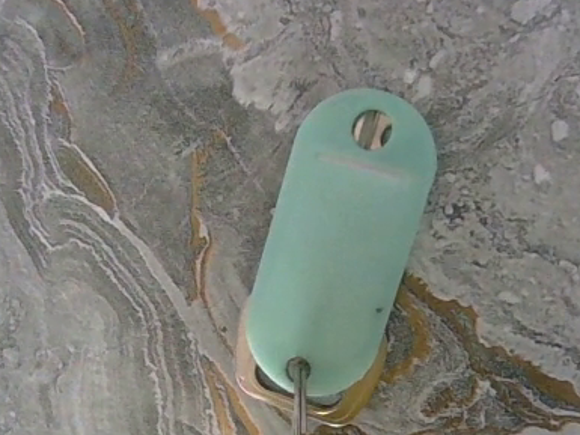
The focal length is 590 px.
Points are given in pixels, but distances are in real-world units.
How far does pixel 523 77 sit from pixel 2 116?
91 mm

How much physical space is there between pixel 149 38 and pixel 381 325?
6.2 cm

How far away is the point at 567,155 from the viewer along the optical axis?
0.09 m

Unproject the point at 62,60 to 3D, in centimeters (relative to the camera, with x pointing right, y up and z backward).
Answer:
(-4.1, 2.8, -10.7)

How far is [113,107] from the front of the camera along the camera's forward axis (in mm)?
105

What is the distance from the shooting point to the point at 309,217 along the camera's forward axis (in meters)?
0.09

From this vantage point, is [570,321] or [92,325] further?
[92,325]

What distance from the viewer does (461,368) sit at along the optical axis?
3.62 inches

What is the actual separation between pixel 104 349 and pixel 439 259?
0.205 feet

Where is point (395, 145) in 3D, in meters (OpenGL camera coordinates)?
(0.016, 0.011, -0.091)

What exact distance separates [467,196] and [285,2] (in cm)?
4.2

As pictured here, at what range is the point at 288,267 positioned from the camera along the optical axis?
0.09 m

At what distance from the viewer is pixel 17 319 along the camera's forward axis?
0.11 meters

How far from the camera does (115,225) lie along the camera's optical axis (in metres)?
0.11

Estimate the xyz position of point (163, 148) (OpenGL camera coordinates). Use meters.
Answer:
(-0.022, 0.012, -0.103)

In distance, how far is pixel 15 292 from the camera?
0.11 m

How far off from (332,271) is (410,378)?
22 millimetres

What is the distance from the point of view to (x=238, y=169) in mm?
100
